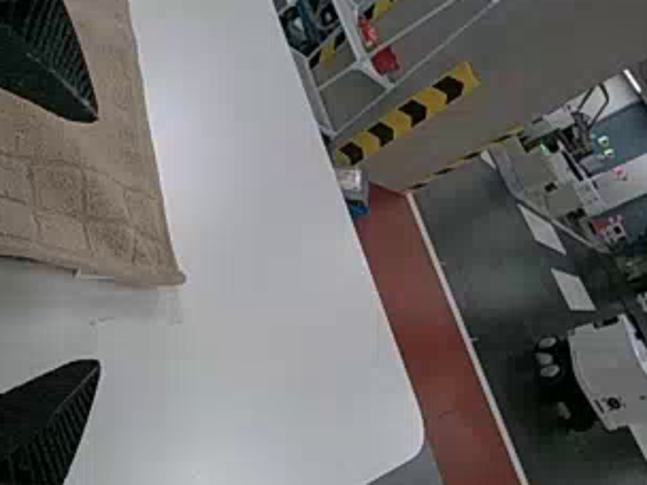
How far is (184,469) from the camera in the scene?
0.826 ft

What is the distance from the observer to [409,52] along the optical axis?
2286 mm

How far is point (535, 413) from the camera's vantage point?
3218 millimetres

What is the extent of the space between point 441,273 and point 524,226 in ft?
11.629

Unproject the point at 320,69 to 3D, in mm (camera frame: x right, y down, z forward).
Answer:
(-24, -993, 2639)

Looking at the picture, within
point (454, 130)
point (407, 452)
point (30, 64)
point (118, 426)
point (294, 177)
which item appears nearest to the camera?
point (30, 64)

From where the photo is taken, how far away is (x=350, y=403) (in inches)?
15.49

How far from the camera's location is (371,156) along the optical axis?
8.262ft

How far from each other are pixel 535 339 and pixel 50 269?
438.7cm

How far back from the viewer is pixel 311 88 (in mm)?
2514

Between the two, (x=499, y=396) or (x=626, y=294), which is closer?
(x=499, y=396)

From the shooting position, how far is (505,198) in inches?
234.68

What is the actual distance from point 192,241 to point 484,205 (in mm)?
4954

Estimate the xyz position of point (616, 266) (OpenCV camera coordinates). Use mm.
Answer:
(6968, 585, 11651)

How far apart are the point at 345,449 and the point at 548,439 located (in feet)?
11.041

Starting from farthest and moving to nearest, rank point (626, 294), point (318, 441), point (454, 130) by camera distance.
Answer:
point (626, 294) → point (454, 130) → point (318, 441)

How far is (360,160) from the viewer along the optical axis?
2.492 meters

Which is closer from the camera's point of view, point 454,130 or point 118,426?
point 118,426

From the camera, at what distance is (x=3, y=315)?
0.211m

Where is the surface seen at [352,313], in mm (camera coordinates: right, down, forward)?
(27, 70, 457)

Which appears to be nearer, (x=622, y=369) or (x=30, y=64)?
(x=30, y=64)

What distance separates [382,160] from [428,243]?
0.790m

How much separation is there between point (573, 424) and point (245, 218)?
13.109 feet
